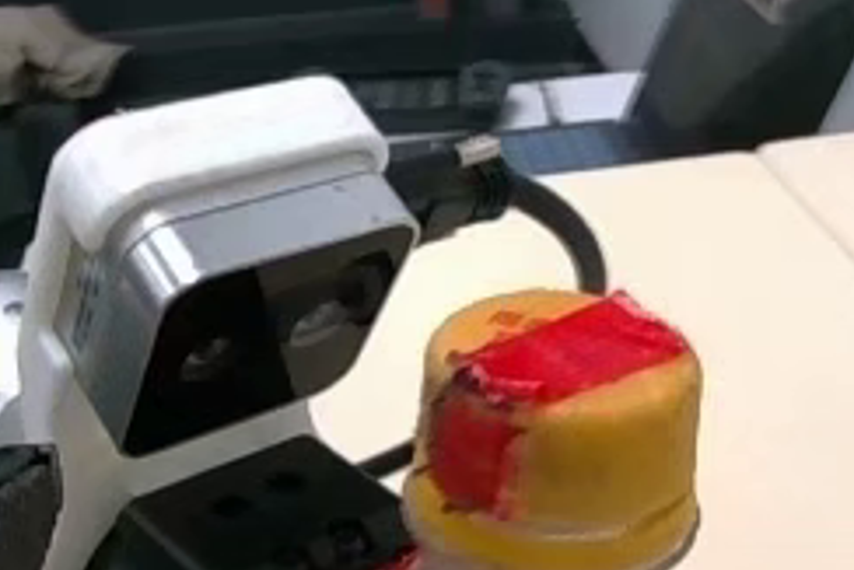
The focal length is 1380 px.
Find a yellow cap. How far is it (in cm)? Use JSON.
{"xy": [554, 473], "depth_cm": 13.9}
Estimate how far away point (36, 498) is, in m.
0.098
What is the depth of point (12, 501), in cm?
9.3
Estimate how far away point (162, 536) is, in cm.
20.1
